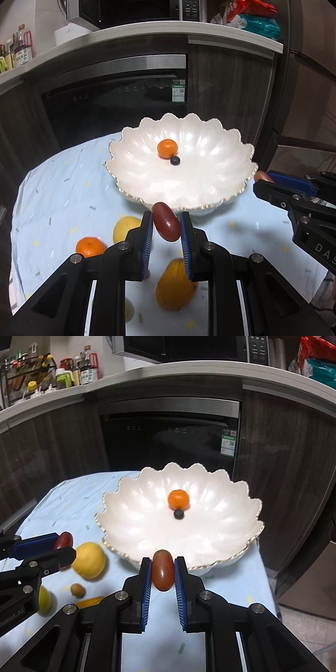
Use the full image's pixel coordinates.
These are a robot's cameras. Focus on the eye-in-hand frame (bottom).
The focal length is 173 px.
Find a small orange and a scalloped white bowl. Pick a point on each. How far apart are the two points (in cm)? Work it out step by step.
Small orange: pixel (178, 499), depth ≈ 34.3 cm
Scalloped white bowl: pixel (132, 503), depth ≈ 36.1 cm
Difference in the image plane ≈ 9.7 cm
Depth difference = 36.1 − 34.3 = 1.8 cm
Straight-line distance = √(difference in the image plane² + depth difference²) = √(9.7² + 1.8²) = 9.9 cm
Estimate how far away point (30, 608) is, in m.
0.069
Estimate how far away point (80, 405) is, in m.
0.581
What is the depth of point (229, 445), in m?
0.461
